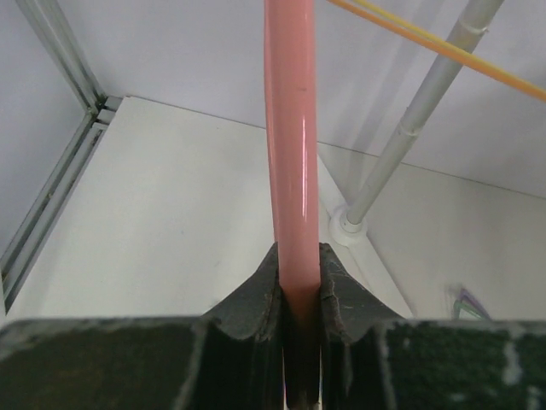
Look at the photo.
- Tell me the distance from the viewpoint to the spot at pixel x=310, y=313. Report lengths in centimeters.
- It's roughly 9.7cm from the lens.
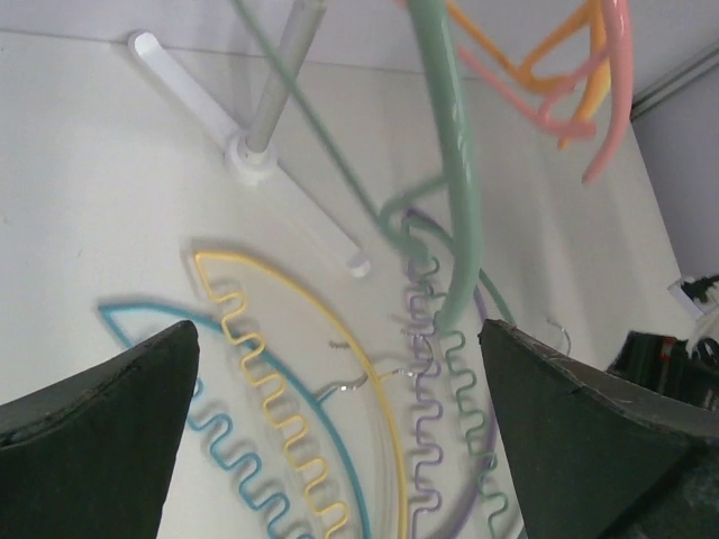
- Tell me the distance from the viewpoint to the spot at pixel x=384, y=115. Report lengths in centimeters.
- It's roughly 65.6cm from the lens.
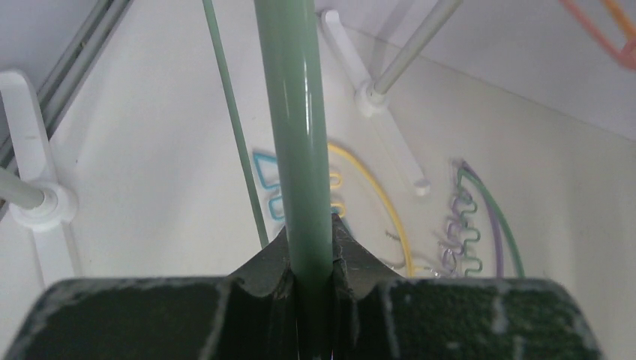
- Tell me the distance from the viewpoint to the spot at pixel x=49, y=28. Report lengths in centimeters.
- It's roughly 45.6cm from the lens.
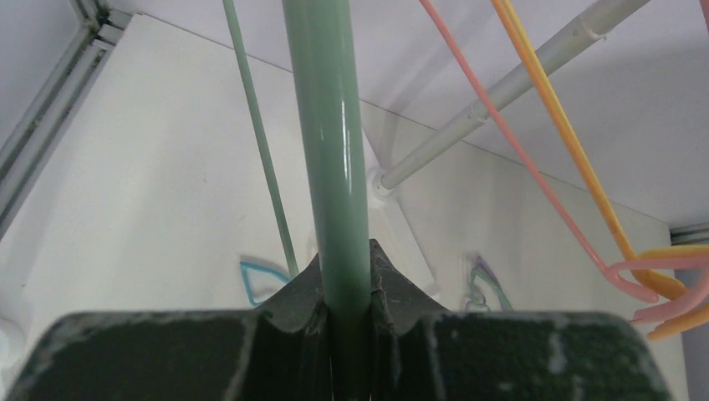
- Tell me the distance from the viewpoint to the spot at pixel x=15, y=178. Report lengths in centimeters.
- It's roughly 43.7cm from the lens.
